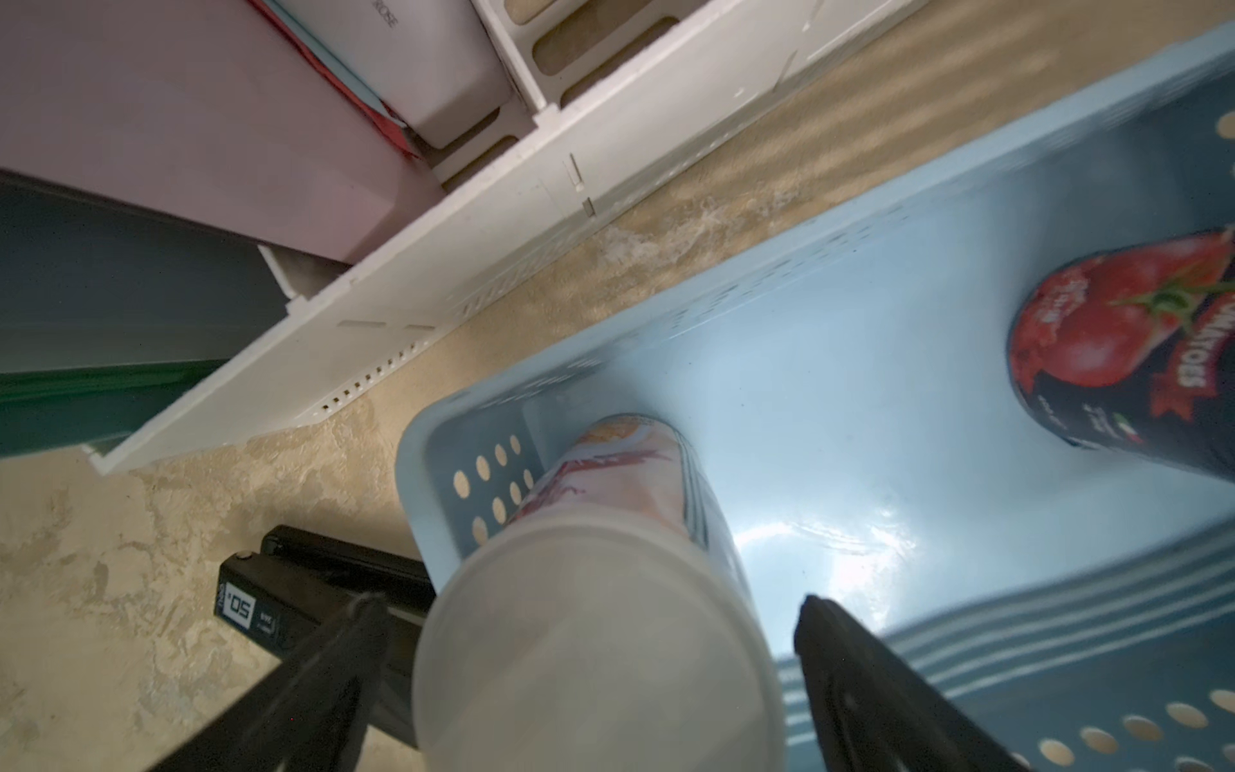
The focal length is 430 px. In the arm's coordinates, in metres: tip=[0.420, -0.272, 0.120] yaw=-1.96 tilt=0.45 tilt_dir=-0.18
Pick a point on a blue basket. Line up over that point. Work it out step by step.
Blue basket: at (902, 496)
Spot straight below the gripper: (621, 489)
Offset right in the image: about 0.115 m
Offset up in the image: about 0.001 m
Image right, in the arm's axes = (cos(yaw), sin(yaw)) = (cos(-1.96), sin(-1.96)) = (-0.379, -0.925)
Image up, in the arm's axes = (-sin(yaw), cos(yaw)) = (0.925, -0.379)
Move = offset right * image right + offset up * image up = 0.115 * (-0.379, -0.925) + 0.001 * (0.925, -0.379) = (-0.043, -0.107) m
Target = tip + move = (0.420, -0.272) + (-0.043, -0.107) = (0.377, -0.379) m
Distance to move = sqrt((-0.043)^2 + (-0.107)^2) = 0.115 m
Lined up to begin with (within 0.02 m)? 0.115 >= 0.02, so no
